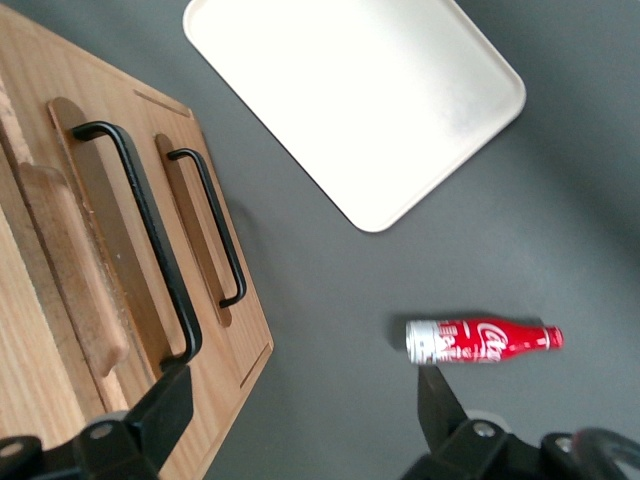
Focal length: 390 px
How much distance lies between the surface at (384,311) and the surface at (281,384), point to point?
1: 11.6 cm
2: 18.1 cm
2
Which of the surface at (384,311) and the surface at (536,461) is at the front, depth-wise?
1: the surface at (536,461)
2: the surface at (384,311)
1
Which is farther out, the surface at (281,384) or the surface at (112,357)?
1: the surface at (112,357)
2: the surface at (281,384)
2
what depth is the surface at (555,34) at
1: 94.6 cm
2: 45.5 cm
2
